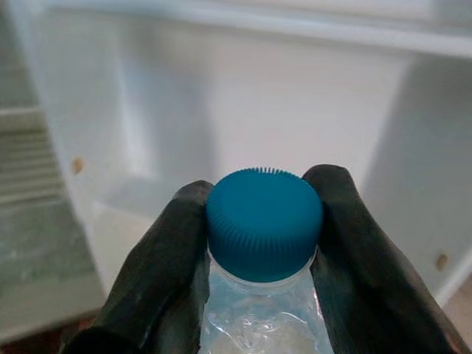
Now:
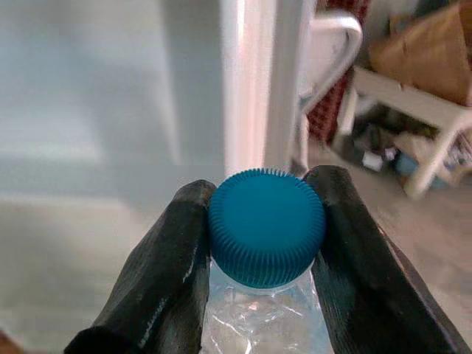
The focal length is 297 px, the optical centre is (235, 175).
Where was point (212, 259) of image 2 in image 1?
on the gripper
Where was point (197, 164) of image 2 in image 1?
hidden
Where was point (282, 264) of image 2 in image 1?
on the gripper
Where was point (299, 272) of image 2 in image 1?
on the gripper
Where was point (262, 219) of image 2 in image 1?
moved
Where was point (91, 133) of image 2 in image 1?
hidden
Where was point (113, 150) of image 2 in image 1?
hidden
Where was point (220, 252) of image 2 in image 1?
on the gripper
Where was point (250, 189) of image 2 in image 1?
moved
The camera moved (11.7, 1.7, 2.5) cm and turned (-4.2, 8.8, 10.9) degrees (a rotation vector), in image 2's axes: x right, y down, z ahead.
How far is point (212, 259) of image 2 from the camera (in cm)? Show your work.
In image 1: it moves with the camera, so can't triangulate
Depth by eye ≈ 8.1 cm
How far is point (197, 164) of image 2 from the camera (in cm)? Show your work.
In image 1: hidden, so can't triangulate
Depth by eye ≈ 30.1 cm
